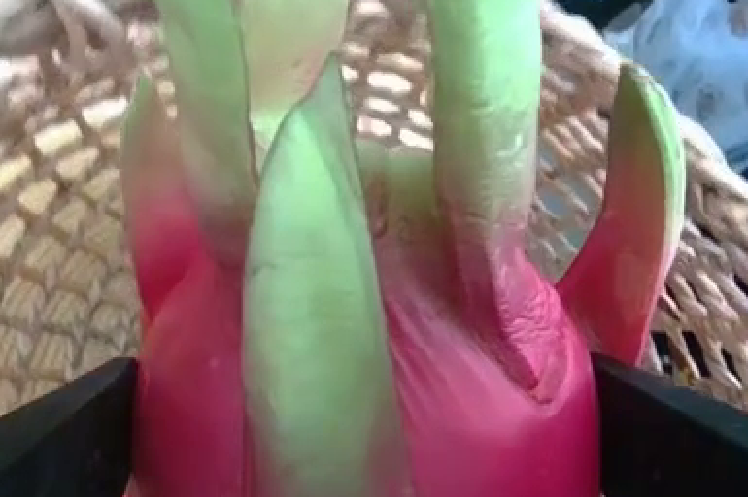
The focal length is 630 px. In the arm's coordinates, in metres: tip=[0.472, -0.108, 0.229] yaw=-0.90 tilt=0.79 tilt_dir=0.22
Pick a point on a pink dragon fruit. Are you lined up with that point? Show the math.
Pink dragon fruit: pixel (348, 404)
Where the gripper would land if lowered vertically: (355, 385)
Error right in the image ≈ -0.015 m
Error up in the image ≈ -0.007 m
Image right, in the arm's axes = (cos(yaw), sin(yaw)) = (cos(-0.90), sin(-0.90)) = (0.622, -0.783)
Image up, in the arm's axes = (-sin(yaw), cos(yaw)) = (0.783, 0.622)
Move = error right * image right + error up * image up = -0.015 * (0.622, -0.783) + (-0.007) * (0.783, 0.622) = (-0.015, 0.007) m
Goal = tip + move = (0.472, -0.108) + (-0.015, 0.007) = (0.457, -0.101) m
Length of the move = sqrt((-0.015)^2 + 0.007^2) = 0.017 m
Lined up (within 0.02 m)? 0.017 < 0.02, so yes
